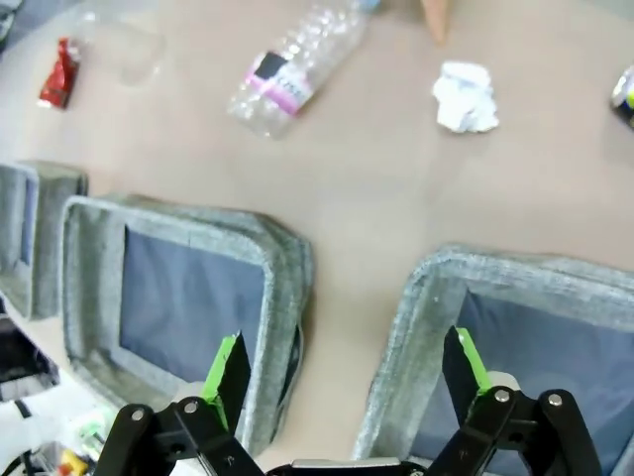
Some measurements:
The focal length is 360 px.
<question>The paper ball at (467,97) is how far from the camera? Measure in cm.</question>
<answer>From the viewpoint of this photo, the paper ball at (467,97) is 25.0 cm away.</answer>
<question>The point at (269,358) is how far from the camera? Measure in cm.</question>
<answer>From the viewpoint of this photo, the point at (269,358) is 27.4 cm away.</answer>
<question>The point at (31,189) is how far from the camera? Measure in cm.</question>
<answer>From the viewpoint of this photo, the point at (31,189) is 52.0 cm away.</answer>
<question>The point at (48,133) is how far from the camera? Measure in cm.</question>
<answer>From the viewpoint of this photo, the point at (48,133) is 50.8 cm away.</answer>
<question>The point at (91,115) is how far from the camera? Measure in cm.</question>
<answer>From the viewpoint of this photo, the point at (91,115) is 44.9 cm away.</answer>
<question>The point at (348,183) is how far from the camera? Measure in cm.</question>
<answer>From the viewpoint of this photo, the point at (348,183) is 30.6 cm away.</answer>
